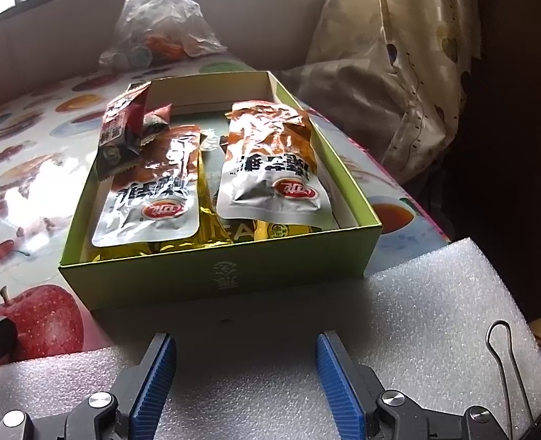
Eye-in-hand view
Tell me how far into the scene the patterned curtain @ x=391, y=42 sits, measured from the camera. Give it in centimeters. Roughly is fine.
49 centimeters
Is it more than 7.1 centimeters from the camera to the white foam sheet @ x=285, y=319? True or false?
true
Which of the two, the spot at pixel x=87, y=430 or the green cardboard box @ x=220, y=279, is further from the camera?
the green cardboard box @ x=220, y=279
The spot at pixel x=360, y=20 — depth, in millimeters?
599 millimeters
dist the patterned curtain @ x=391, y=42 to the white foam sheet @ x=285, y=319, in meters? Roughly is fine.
0.57 meters
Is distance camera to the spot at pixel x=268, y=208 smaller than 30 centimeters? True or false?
true
